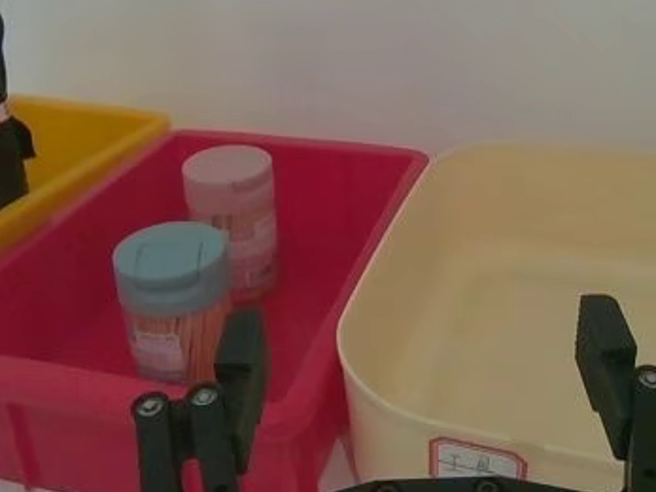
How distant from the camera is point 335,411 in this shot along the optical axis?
1.028 feet

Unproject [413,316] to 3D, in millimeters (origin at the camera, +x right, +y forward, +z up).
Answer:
(46, 401, -37)

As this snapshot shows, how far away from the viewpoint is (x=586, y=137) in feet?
1.530

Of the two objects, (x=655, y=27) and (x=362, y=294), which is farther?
(x=655, y=27)

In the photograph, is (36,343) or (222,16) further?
(222,16)

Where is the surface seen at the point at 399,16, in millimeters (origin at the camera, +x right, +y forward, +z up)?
(48, 483, 153)

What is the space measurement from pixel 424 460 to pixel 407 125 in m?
0.316

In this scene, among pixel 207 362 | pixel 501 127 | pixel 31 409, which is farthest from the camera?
pixel 501 127

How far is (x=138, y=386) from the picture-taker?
0.282 metres

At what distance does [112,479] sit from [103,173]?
0.209m

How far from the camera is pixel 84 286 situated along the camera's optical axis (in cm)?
42.5

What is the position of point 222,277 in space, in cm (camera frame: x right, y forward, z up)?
(-4.6, 33.7, -1.3)

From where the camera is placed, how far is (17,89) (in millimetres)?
668

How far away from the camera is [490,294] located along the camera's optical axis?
1.454ft

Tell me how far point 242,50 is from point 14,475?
1.083ft

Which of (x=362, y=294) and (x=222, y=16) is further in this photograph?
(x=222, y=16)

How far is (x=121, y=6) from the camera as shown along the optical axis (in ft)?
1.874

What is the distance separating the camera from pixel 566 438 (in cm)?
34.7

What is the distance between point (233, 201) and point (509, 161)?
170 mm

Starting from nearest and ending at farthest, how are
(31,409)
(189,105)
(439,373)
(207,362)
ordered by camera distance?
1. (31,409)
2. (207,362)
3. (439,373)
4. (189,105)

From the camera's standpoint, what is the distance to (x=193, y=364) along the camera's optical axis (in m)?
0.342

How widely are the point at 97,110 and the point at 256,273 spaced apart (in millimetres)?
194

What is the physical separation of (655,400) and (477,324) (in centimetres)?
27.8
